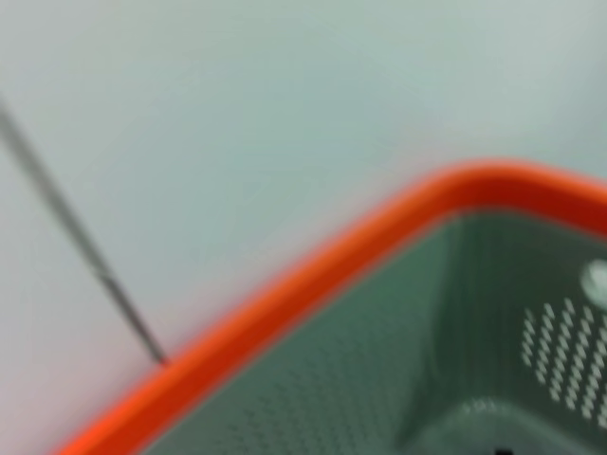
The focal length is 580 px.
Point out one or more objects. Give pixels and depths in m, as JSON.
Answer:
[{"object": "orange-rimmed basket", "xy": [285, 294], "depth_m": 0.276}]

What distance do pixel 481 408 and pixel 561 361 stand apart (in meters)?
0.087

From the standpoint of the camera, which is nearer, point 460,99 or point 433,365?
point 460,99

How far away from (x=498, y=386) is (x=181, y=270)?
0.841ft

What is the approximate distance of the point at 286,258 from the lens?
0.947ft

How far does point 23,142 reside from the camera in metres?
0.192

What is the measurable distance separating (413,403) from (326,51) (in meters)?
0.250

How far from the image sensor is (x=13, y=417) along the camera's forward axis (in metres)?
0.242

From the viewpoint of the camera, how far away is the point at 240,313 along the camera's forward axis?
0.915 ft

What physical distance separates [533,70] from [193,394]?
0.252 metres

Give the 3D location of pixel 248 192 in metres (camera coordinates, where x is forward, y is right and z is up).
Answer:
(0.255, -0.021, 0.017)

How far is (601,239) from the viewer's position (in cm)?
28.1

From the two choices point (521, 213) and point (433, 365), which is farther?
point (433, 365)

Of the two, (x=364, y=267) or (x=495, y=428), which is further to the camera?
(x=495, y=428)

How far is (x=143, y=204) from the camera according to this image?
0.749ft

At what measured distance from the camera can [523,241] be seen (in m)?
0.315

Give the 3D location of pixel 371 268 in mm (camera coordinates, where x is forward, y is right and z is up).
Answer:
(300, 38, -20)

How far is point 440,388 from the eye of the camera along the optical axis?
0.398m
